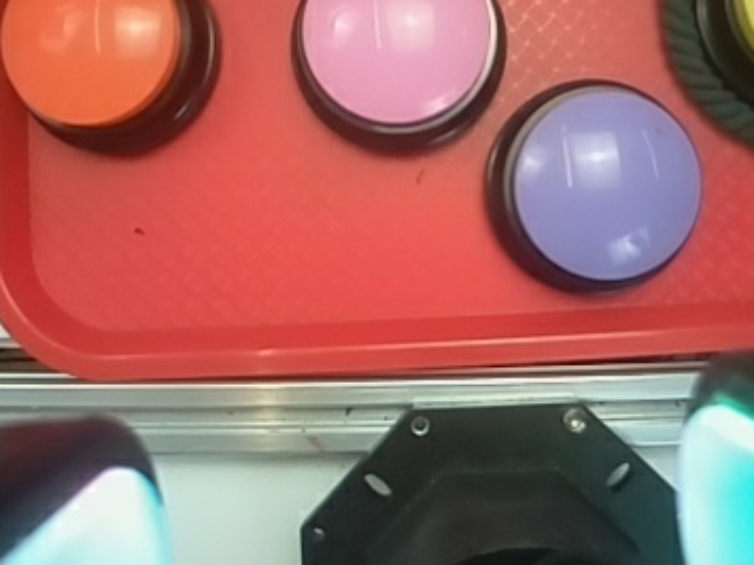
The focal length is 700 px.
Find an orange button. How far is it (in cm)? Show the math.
Position in the image: (94, 18)
Edges: (1, 36), (181, 36)
Apparent size = 181 − 1 = 180 px
Physical size ≈ 7.2 cm
Distance = focal length × physical size ÷ apparent size = 700 × 7.2 ÷ 180 = 28.0 cm
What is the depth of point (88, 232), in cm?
28.9
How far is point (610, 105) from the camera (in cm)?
26.4
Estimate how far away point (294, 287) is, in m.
0.290
